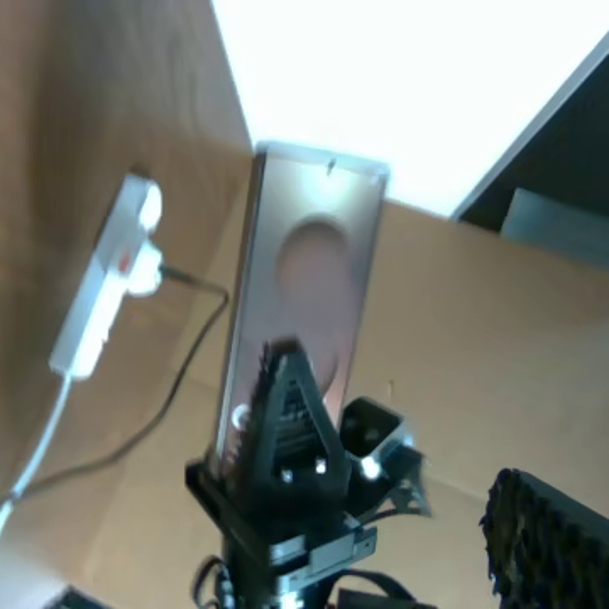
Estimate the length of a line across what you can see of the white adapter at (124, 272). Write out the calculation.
True span ≈ 21.0 cm
Edge pixels: (80, 379), (158, 190)
Span in the image = √((158 - 80)² + (379 - 190)²) = 204 px
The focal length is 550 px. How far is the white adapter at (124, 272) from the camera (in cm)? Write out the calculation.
Depth = focal length × true span / span in the image = 550 × 21.0 / 204 = 56.6 cm
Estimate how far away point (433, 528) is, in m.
0.83
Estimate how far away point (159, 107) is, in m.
0.56
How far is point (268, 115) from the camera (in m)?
0.82
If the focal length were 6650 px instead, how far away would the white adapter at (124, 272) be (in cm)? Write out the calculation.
Depth = focal length × true span / span in the image = 6650 × 21.0 / 204 = 684.6 cm
